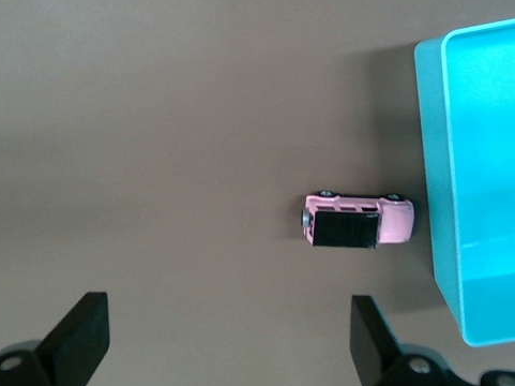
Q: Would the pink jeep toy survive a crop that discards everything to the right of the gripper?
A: no
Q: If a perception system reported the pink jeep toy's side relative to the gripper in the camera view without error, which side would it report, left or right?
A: right
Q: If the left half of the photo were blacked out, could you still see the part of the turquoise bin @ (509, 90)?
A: yes
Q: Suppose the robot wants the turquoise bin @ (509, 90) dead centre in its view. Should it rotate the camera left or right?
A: right
